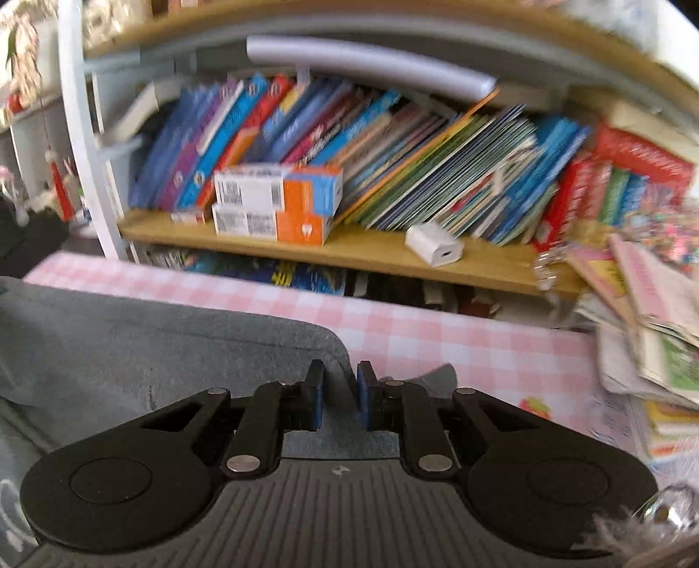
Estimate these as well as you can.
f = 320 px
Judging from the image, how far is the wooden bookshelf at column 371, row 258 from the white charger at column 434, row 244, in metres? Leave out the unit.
0.069
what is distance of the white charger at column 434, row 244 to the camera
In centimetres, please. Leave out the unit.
32.5
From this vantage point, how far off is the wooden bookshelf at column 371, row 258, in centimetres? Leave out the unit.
35.0
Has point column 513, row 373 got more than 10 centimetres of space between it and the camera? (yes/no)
yes
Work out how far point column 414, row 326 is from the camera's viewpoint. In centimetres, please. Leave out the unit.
32.3
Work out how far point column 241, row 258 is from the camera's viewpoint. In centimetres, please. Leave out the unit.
47.5
